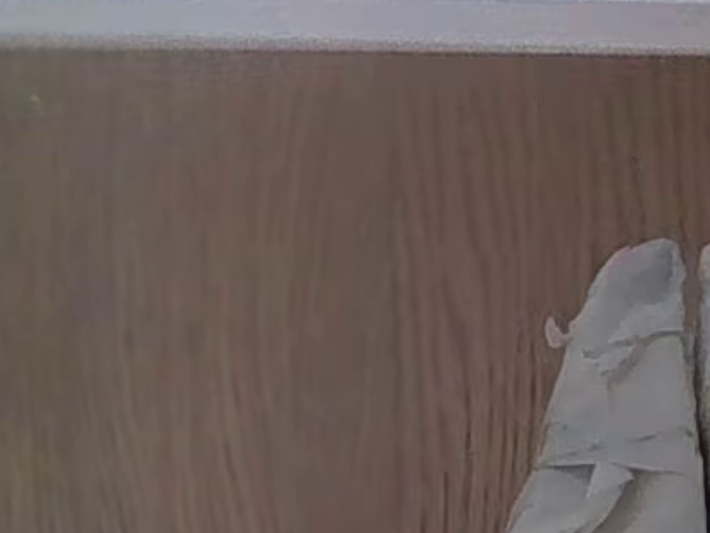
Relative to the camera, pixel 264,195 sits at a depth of 0.353 metres.
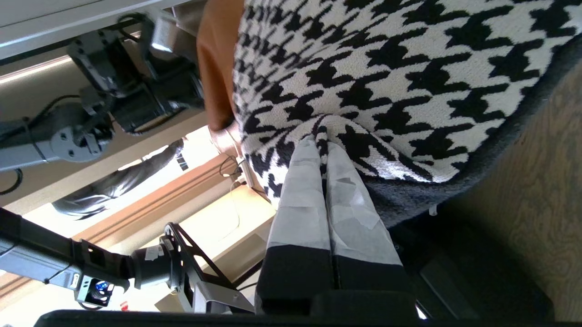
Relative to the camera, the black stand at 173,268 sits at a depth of 0.638 metres.
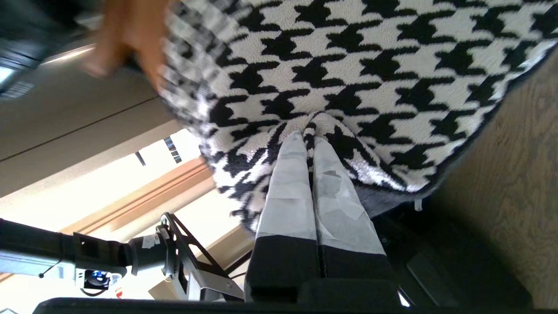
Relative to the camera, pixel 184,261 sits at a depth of 0.583 metres.
